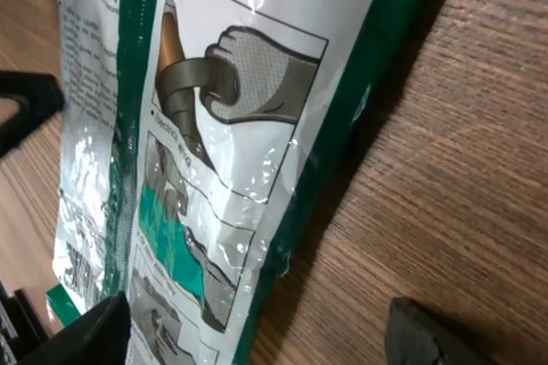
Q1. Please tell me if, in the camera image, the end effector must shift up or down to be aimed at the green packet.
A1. up

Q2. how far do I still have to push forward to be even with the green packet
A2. 0.009 meters

